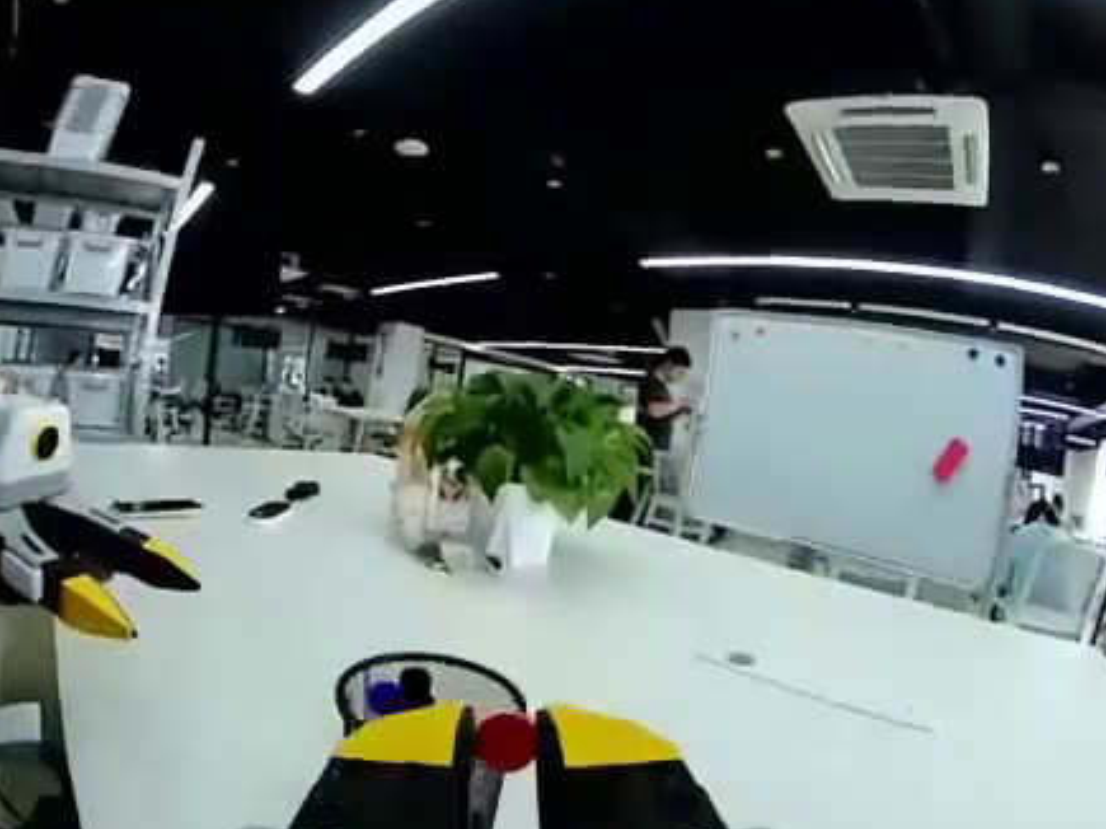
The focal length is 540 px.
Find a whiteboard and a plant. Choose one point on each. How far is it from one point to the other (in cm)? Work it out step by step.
Whiteboard: at (832, 415), depth ≈ 115.7 cm
Plant: at (550, 436), depth ≈ 73.5 cm
Offset in the image plane ≈ 80.0 cm
Depth offset = 115.7 - 73.5 = 42.2 cm
Straight-line distance = sqrt(offset in the image plane^2 + depth offset^2) = sqrt(80.0^2 + 42.2^2) = 90.4 cm
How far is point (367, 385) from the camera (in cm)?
591.0
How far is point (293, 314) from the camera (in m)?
5.684
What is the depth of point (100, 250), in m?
1.688
